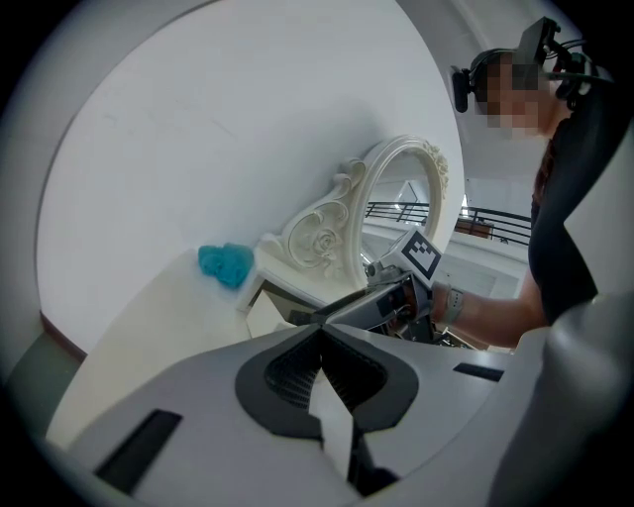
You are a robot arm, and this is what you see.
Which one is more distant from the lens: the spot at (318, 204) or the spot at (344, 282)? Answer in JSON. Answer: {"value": "spot at (344, 282)"}
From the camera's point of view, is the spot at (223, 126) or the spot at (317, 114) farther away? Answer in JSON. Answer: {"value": "spot at (317, 114)"}
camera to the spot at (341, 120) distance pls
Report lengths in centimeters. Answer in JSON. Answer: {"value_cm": 33.3}
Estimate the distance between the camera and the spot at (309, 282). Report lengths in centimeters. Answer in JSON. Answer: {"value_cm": 35.1}
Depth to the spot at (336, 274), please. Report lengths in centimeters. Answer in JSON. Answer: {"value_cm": 42.1}
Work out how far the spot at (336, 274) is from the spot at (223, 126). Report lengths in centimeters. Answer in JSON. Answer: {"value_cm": 46.0}
